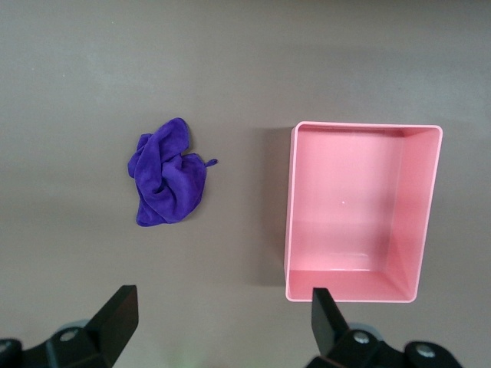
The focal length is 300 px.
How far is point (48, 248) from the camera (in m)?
0.62
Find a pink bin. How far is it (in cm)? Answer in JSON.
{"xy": [360, 192], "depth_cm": 59.8}
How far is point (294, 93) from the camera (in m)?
0.56
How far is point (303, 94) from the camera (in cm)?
55.9
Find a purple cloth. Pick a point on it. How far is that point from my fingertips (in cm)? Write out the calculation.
Where the fingertips would meet: at (227, 293), depth: about 16.4 cm
Purple cloth: at (169, 178), depth: about 55.2 cm
Forward = object depth - fingertip depth = 55.2 - 16.4 = 38.8 cm
Right of the fingertips: about -13.3 cm
Down from the fingertips: about -7.3 cm
Distance = sqrt(forward^2 + right^2 + down^2) = sqrt(38.8^2 + (-13.3)^2 + (-7.3)^2) = 41.7 cm
